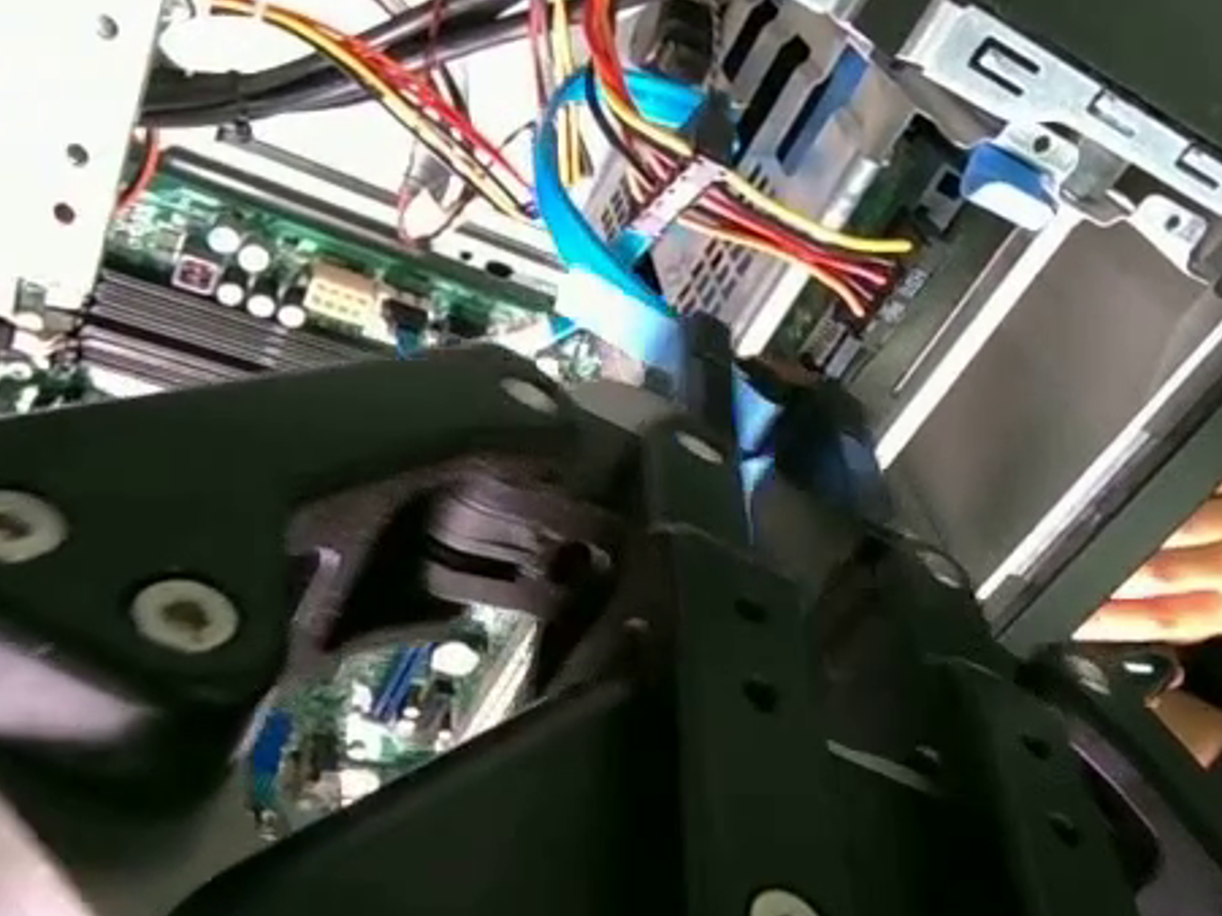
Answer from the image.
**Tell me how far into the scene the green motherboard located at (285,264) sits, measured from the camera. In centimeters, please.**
Around 32.3 cm.

